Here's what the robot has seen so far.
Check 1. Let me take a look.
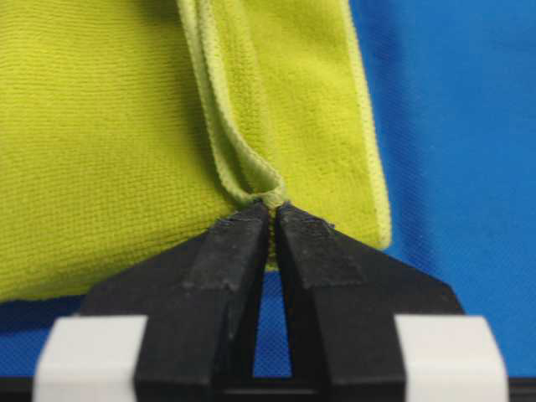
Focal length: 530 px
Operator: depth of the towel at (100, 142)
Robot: 18.1cm.
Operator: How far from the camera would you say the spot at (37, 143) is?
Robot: 18.1cm.
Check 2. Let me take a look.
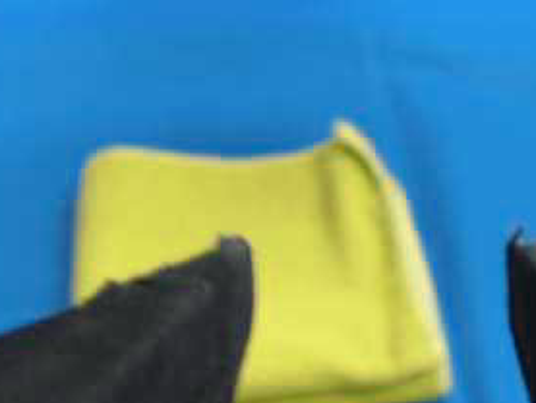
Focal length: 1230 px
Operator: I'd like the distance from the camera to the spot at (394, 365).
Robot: 46.2cm.
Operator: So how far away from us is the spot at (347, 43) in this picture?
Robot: 64.7cm.
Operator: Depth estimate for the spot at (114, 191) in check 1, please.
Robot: 17.5cm.
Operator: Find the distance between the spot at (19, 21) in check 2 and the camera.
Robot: 67.2cm.
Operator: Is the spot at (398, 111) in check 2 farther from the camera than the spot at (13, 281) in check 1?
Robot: Yes.
